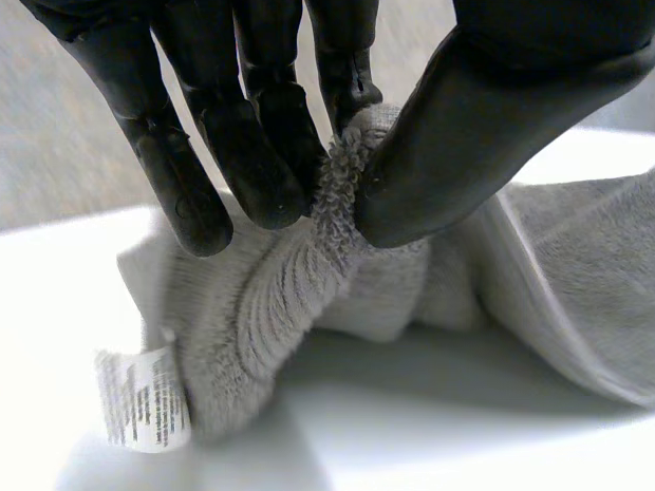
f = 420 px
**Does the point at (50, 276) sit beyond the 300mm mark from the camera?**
yes

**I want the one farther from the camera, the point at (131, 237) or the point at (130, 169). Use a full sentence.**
Of the point at (131, 237) and the point at (130, 169), the one farther from the camera is the point at (130, 169).

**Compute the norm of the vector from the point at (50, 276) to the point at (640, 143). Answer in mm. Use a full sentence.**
The distance separating the point at (50, 276) and the point at (640, 143) is roughly 908mm.

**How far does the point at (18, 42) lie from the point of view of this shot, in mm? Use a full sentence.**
From the viewpoint of this photo, the point at (18, 42) is 501mm away.

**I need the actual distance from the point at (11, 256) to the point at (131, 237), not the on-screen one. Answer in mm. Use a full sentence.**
The estimated distance from the point at (131, 237) to the point at (11, 256) is 131mm.

